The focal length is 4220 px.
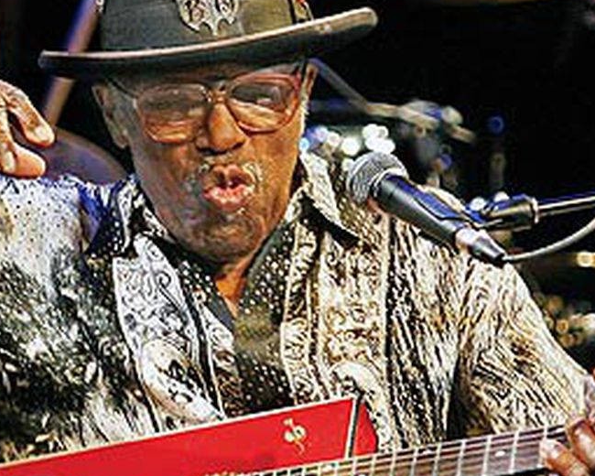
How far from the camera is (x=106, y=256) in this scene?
21.7 feet

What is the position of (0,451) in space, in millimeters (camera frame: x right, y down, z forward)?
(-460, 331, 6526)

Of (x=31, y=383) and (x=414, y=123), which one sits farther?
(x=414, y=123)

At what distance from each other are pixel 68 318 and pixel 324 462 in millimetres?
839

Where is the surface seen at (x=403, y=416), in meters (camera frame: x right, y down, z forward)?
(0.16, 0.27, 6.34)

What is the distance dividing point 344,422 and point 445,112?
17.1ft

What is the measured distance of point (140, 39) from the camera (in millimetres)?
6538

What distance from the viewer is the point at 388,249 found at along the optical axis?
6580mm

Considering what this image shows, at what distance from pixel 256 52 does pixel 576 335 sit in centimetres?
440

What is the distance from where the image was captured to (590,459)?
5.47 meters

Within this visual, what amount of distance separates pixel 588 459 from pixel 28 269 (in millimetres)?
1382

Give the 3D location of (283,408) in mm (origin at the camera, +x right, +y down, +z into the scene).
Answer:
(-21, 249, 6166)

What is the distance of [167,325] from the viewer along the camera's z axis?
6.46 metres

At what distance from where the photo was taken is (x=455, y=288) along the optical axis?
6.52 meters

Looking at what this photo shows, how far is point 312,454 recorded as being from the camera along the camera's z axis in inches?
231

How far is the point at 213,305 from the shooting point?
6498mm

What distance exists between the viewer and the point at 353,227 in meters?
6.58

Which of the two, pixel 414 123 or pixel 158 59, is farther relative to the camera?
pixel 414 123

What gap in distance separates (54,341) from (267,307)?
1.09 ft

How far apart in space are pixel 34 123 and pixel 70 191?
3.20 ft
